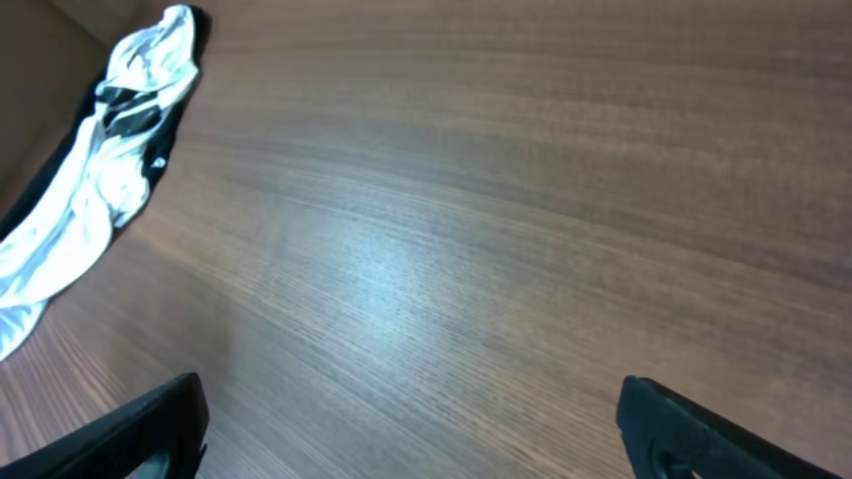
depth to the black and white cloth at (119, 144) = 53.9 cm.
